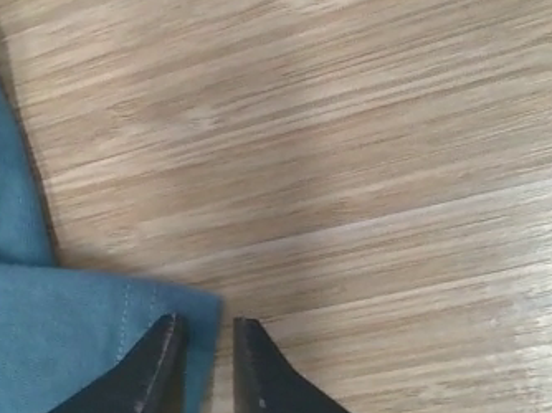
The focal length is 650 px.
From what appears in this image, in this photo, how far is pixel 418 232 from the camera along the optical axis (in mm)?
142

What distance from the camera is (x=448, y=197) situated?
0.460ft

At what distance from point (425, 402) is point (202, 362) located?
0.05 metres

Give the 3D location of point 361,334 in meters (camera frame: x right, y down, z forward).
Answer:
(0.019, 0.029, 0.146)

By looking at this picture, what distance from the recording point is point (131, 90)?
0.15 m

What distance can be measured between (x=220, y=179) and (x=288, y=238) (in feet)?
0.07

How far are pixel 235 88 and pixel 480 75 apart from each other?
0.165 ft

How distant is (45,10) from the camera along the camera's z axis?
148 millimetres

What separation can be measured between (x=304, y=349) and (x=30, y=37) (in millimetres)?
97

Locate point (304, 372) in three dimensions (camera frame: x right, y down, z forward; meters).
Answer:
(0.007, 0.039, 0.149)

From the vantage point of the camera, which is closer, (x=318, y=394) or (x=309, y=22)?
(x=318, y=394)

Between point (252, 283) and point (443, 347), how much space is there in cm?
4.5

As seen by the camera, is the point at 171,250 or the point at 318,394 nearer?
the point at 318,394

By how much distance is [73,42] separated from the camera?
0.486ft

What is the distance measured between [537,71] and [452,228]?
0.115ft

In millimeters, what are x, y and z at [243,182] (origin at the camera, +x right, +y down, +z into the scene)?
(-7, -5, 146)

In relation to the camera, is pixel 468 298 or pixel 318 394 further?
pixel 468 298

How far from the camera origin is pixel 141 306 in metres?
0.15

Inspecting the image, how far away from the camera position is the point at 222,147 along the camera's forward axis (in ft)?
0.48

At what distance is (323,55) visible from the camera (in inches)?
5.53

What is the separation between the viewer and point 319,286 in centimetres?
14.6
